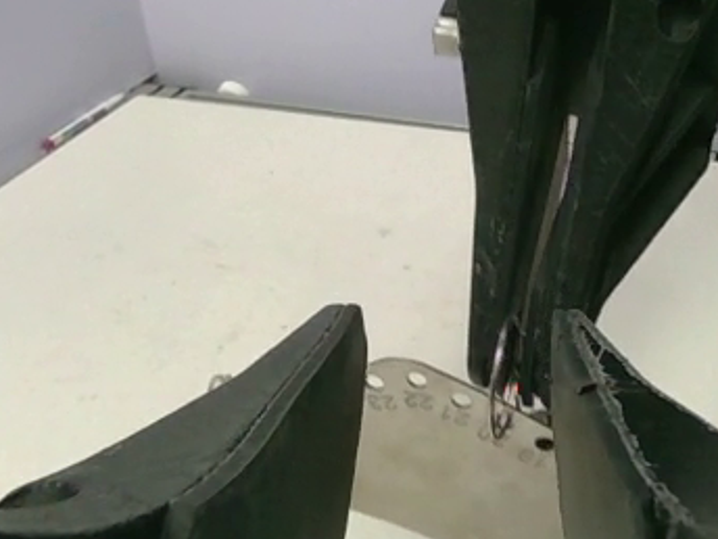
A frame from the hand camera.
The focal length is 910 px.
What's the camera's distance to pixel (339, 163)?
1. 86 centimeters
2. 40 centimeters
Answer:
1
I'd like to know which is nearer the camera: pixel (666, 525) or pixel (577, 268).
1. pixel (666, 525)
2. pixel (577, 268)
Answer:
1
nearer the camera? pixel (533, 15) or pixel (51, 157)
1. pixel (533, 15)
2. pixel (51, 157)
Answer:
1
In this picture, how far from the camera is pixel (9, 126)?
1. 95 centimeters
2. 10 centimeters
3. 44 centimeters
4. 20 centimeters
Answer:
1
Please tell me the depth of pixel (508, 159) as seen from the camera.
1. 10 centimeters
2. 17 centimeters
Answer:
2
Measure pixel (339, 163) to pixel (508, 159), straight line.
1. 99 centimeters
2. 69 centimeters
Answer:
2
